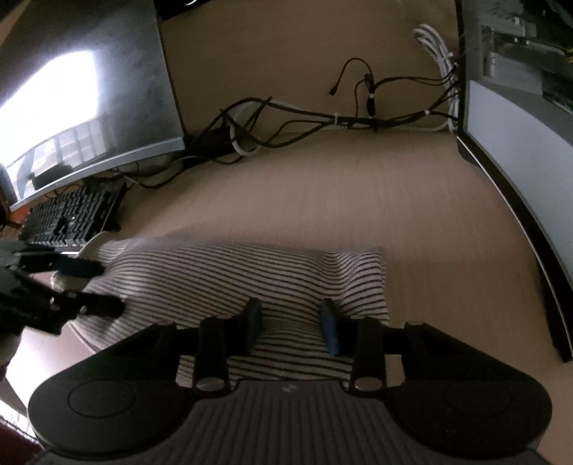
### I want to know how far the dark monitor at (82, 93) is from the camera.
246 mm.

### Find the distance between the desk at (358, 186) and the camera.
312 mm.

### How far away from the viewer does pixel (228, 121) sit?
416 mm.

